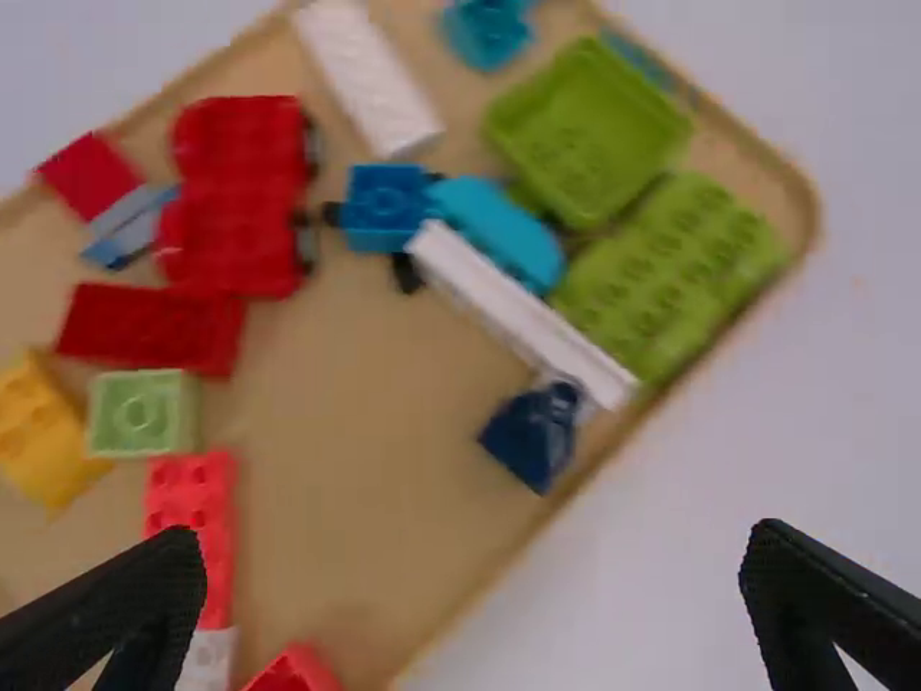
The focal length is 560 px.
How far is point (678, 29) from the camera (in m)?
0.294
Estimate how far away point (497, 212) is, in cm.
22.7
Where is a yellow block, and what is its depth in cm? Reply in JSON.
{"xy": [41, 432], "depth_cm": 21.4}
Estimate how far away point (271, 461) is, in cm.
23.1
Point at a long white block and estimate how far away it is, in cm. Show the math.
Location: (513, 304)
Edge pixels: (415, 236), (623, 403)
Apparent size = √((623 − 415)² + (403 − 236)²) = 267 px
True size ≈ 9.9 cm
Distance from the camera = focal length × true size ÷ apparent size = 560 × 9.9 ÷ 267 = 20.8 cm
